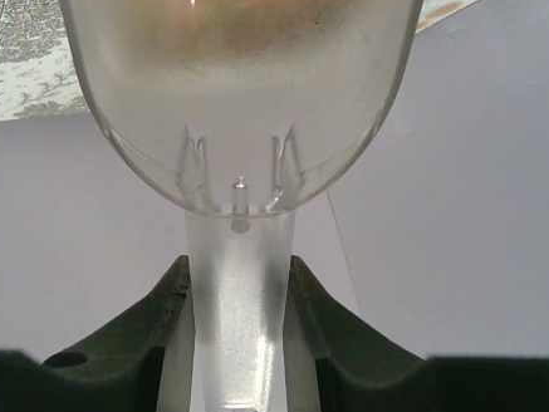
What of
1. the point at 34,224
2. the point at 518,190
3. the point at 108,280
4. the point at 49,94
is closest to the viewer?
the point at 49,94

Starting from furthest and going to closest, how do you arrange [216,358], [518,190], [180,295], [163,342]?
1. [518,190]
2. [216,358]
3. [180,295]
4. [163,342]

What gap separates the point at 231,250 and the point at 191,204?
0.053 ft

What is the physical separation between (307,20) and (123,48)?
0.03 meters

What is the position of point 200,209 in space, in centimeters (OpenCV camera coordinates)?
(-1.5, 0.1, 10.2)

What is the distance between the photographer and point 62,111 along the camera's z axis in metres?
0.50

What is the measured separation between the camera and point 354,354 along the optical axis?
73 millimetres

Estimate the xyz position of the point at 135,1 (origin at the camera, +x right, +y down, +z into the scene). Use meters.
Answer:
(-0.023, -0.034, 0.080)

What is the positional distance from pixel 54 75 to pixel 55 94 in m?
0.05

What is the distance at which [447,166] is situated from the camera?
2.208 ft

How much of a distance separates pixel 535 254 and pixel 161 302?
0.61 metres

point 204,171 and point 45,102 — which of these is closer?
point 204,171

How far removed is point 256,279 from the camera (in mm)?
118

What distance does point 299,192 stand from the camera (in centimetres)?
10.3

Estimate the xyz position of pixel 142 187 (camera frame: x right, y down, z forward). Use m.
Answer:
(-0.166, -0.023, 0.613)

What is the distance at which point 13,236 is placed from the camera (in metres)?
0.51

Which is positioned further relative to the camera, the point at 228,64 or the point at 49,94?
the point at 49,94

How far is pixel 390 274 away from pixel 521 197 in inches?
9.11

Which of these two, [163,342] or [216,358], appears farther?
[216,358]

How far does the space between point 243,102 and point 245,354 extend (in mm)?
71

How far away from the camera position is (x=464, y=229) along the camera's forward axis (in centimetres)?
67.1

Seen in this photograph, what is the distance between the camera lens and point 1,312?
0.49 meters

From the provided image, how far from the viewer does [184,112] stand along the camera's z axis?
0.09 metres
